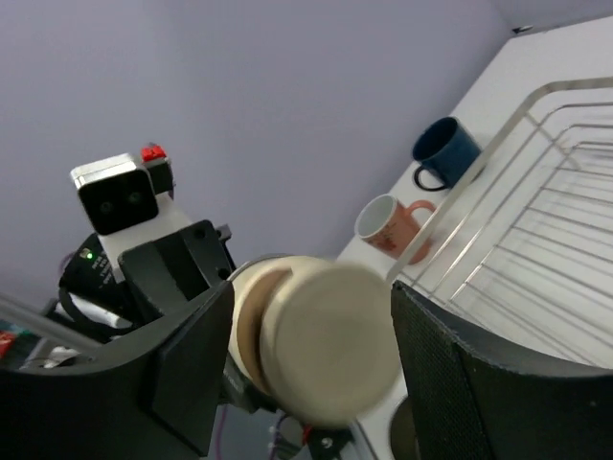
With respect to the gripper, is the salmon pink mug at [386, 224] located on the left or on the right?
Right!
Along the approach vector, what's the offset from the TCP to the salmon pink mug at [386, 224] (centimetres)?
26.9 centimetres forward.
